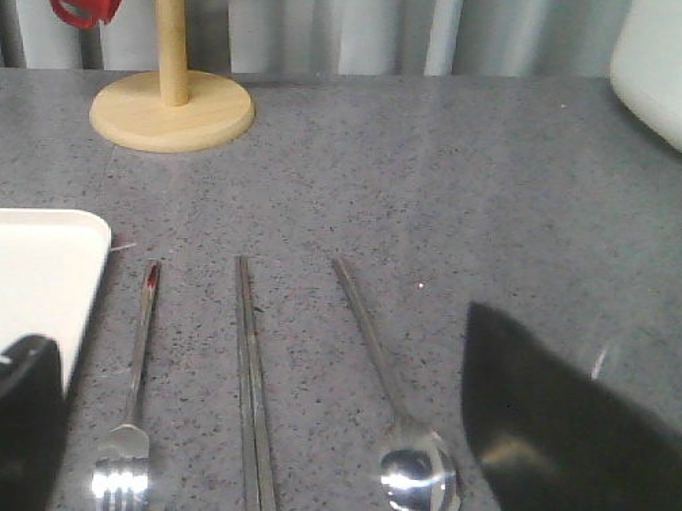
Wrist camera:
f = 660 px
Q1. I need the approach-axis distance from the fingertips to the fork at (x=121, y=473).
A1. 14.2 centimeters.

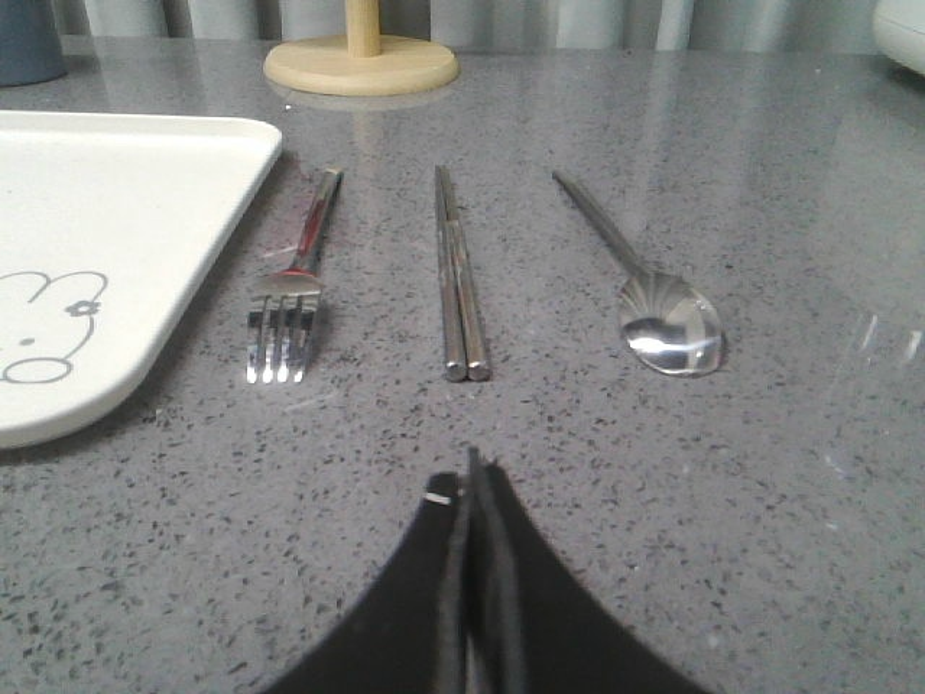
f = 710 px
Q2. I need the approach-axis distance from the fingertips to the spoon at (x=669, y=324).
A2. 15.0 centimeters.

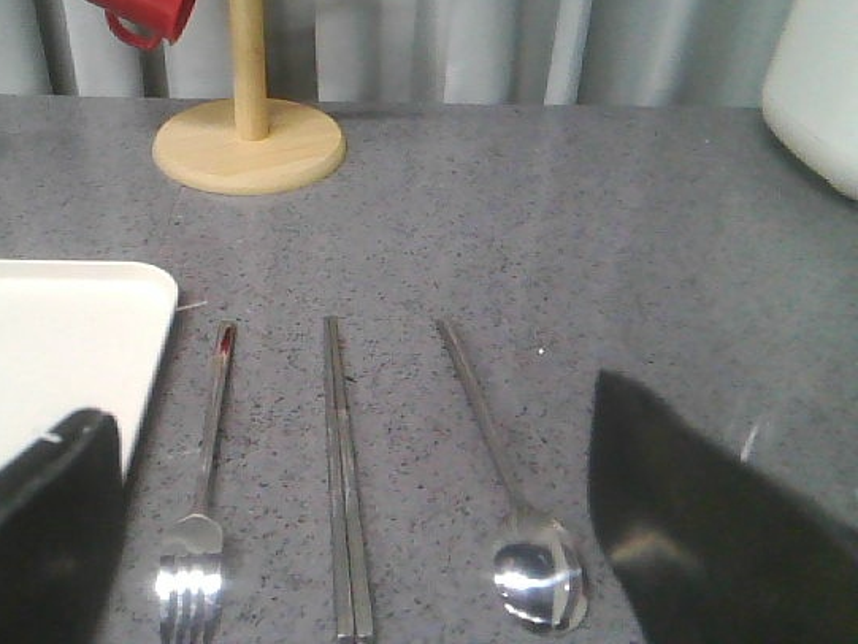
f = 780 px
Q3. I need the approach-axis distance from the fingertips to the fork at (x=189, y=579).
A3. 14.1 centimeters.

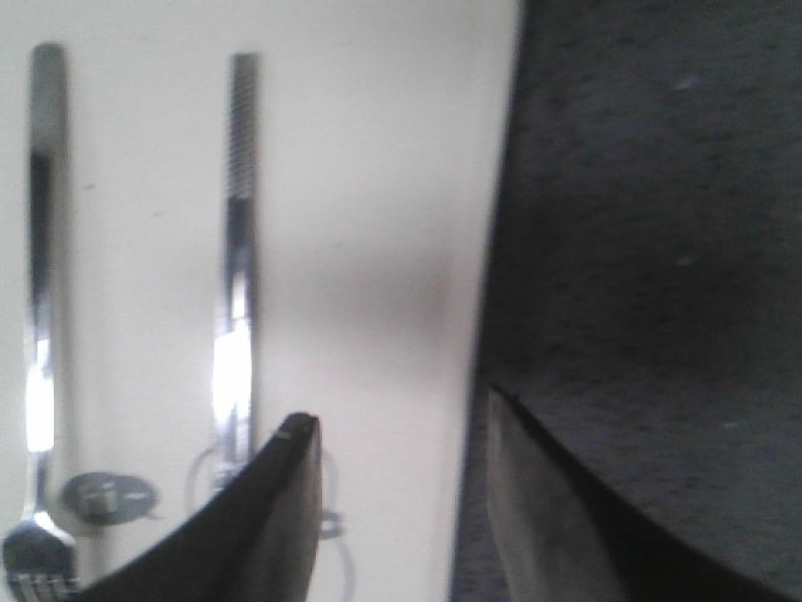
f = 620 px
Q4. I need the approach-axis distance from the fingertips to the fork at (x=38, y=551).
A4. 5.0 centimeters.

